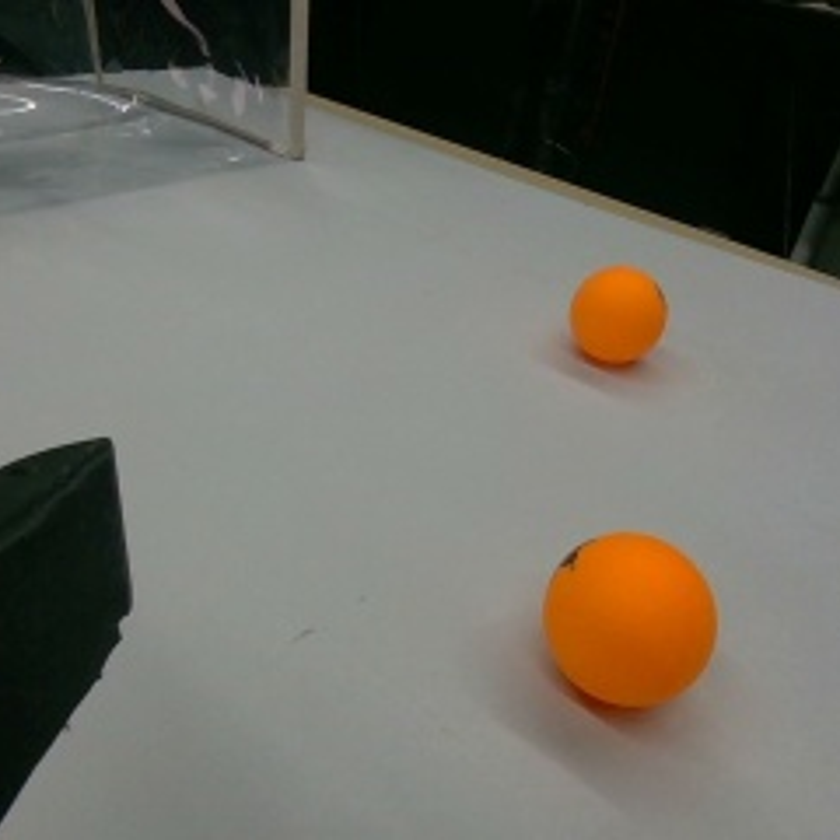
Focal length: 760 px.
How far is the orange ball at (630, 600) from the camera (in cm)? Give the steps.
Real size: about 3.8 cm
Edges: (630, 533), (630, 705)
Size in the image = 705 - 533 = 172 px
Depth = focal length * real size / size in the image = 760 * 3.8 / 172 = 16.8 cm
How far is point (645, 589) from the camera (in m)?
0.17
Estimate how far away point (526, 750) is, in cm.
17.4
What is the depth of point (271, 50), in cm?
47.8
